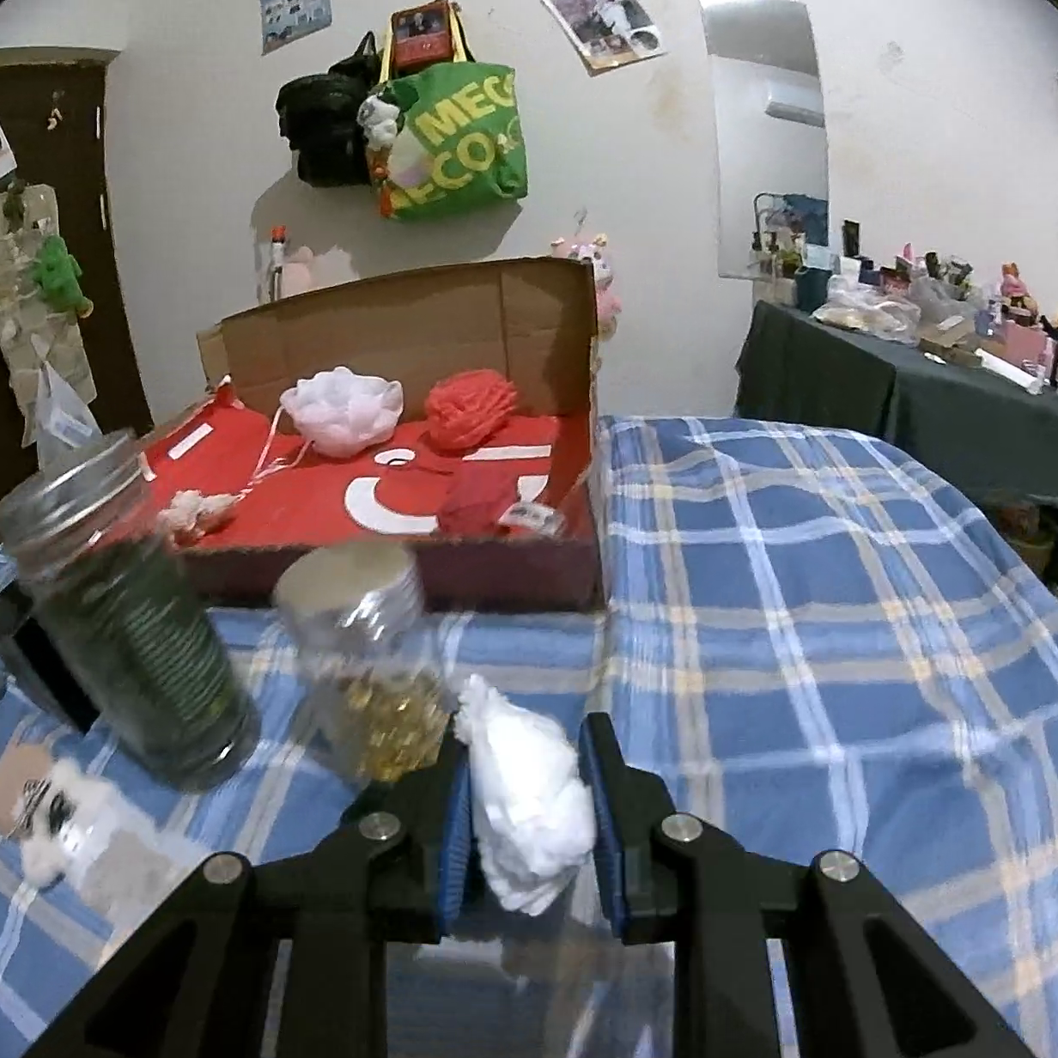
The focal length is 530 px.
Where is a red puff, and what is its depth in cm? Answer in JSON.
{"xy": [470, 407], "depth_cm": 36.8}
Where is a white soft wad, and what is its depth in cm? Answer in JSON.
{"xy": [530, 798], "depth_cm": 9.1}
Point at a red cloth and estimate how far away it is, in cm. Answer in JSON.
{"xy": [474, 502], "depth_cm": 26.1}
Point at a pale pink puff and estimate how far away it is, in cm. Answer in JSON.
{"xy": [342, 411], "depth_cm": 36.5}
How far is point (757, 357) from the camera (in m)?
1.077
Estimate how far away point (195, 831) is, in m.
0.151
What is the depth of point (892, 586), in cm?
22.7
